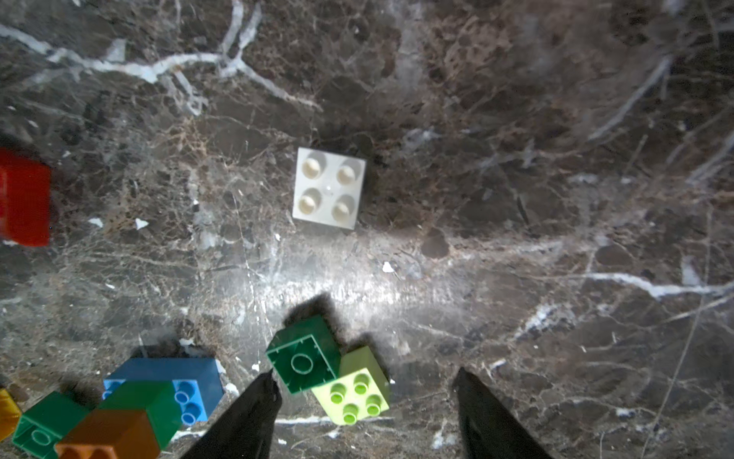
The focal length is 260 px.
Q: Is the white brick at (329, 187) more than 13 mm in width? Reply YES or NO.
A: YES
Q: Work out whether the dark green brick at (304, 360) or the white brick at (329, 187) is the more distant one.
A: The dark green brick, it's more distant.
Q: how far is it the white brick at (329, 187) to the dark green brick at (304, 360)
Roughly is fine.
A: Looks like 98 mm.
